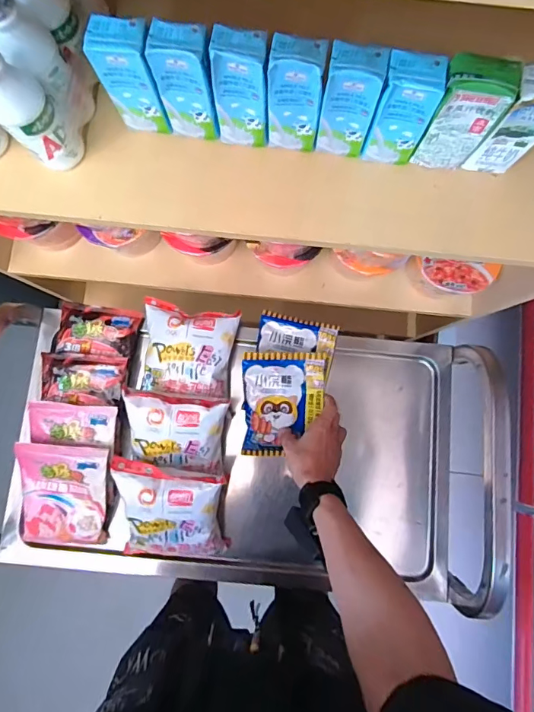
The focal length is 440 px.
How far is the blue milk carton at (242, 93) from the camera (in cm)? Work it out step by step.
Opposite edges: (238, 29), (236, 145)
Physical span ≈ 11.3 cm
Span in the image = √((238 - 236)² + (145 - 29)²) = 116 px
Depth = focal length · physical span / span in the image = 440 · 11.3 / 116 = 42.9 cm
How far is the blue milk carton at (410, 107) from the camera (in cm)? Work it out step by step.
Opposite edges: (422, 52), (389, 164)
Physical span ≈ 11.3 cm
Span in the image = √((422 - 389)² + (164 - 52)²) = 117 px
Depth = focal length · physical span / span in the image = 440 · 11.3 / 117 = 42.5 cm
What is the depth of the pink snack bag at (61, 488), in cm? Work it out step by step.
Opposite edges: (61, 445), (61, 545)
Physical span ≈ 15.2 cm
Span in the image = 545 - 445 = 100 px
Depth = focal length · physical span / span in the image = 440 · 15.2 / 100 = 66.9 cm
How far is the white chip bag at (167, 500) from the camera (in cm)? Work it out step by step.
Opposite edges: (113, 482), (225, 482)
Physical span ≈ 15.8 cm
Span in the image = 225 - 113 = 112 px
Depth = focal length · physical span / span in the image = 440 · 15.8 / 112 = 62.1 cm
